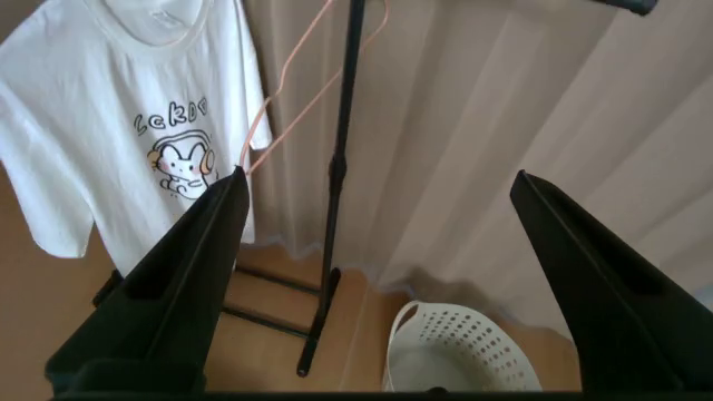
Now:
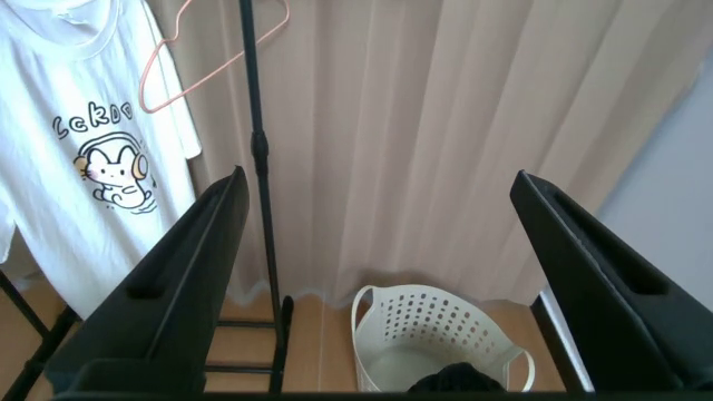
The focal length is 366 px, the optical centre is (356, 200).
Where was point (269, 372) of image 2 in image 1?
[305, 337]
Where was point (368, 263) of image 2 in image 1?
[422, 263]
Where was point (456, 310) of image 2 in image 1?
[497, 340]
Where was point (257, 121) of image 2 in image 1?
[341, 147]
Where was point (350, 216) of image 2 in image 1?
[415, 223]
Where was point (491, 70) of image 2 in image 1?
[627, 125]
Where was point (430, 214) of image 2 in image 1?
[500, 241]
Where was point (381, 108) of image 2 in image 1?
[478, 135]
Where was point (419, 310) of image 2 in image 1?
[459, 326]
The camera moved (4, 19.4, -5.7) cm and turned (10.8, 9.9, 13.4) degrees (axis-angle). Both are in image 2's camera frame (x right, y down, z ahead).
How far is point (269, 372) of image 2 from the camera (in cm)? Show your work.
Same point in image 1: (305, 337)
Lens distortion: small
With the camera's turn undone = (305, 337) rotated by (-10.8, -9.9, -13.4) degrees = (277, 446)
Disparity in y = 446 − 372 = 74 px
Pixels from centre = 446 − 200 = 246 px
Depth = (focal length × move down − pixels from centre × move ahead) / disparity = (366 × 19.4 − 246 × (-5.7)) / 74 = (7100.4 − (-1402.2)) / 74 = 8502.6 / 74 = 114.9 cm
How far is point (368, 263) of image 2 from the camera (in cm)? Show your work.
Same point in image 1: (422, 263)
Lens distortion: small
With the camera's turn undone = (422, 263) rotated by (-10.8, -9.9, -13.4) degrees = (381, 324)
Disparity in y = 324 − 263 = 61 px
Pixels from centre = 324 − 200 = 124 px
Depth = (focal length × move down − pixels from centre × move ahead) / disparity = (366 × 19.4 − 124 × (-5.7)) / 61 = (7100.4 − (-706.8)) / 61 = 7807.2 / 61 = 128.0 cm
